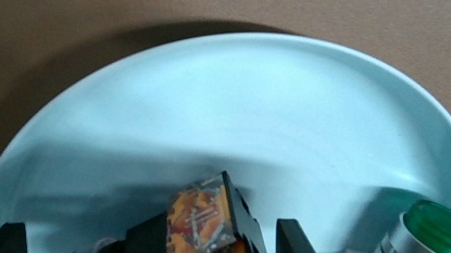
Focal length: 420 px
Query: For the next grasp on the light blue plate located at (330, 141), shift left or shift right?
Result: right
